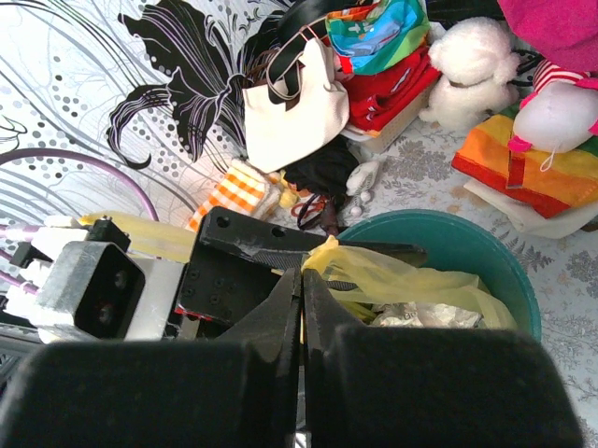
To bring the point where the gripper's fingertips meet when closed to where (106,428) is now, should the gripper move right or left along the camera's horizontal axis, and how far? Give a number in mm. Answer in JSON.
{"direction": "left", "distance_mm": 16}

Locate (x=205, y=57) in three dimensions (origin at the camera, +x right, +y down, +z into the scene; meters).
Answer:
(-0.210, -0.379, 0.794)

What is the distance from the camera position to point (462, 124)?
0.736 m

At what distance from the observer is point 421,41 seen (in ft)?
2.431

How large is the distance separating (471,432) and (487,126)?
75.3cm

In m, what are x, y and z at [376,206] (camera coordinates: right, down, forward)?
(0.159, -0.047, 0.767)

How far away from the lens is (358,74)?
74.8 cm

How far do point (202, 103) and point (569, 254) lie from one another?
77.9cm

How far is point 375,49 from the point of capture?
0.721 metres

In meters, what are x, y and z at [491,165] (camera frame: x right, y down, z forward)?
(0.336, -0.112, 0.636)

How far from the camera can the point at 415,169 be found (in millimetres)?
767

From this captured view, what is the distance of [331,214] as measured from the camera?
784 millimetres

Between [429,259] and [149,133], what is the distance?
0.632m

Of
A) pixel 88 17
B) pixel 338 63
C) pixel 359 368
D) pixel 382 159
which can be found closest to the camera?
pixel 359 368

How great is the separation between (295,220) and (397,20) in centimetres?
47.3

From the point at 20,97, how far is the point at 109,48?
0.175 metres

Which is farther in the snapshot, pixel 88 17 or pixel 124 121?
pixel 124 121

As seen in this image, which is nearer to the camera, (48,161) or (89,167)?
(48,161)

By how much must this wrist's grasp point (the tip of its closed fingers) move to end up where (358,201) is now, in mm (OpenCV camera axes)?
(125, -79, 635)

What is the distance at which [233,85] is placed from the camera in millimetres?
869

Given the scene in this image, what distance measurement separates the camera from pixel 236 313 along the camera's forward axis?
0.171 m

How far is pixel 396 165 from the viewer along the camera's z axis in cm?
79.4

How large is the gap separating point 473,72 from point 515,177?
19.7cm

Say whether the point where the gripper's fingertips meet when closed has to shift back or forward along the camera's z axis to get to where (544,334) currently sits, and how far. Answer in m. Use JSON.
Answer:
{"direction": "forward", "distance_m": 0.390}

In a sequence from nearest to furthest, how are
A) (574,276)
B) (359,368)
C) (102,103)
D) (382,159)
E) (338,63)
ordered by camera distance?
(359,368) < (574,276) < (102,103) < (338,63) < (382,159)

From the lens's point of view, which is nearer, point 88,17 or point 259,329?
point 259,329

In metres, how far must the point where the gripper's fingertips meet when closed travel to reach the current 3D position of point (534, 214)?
0.576
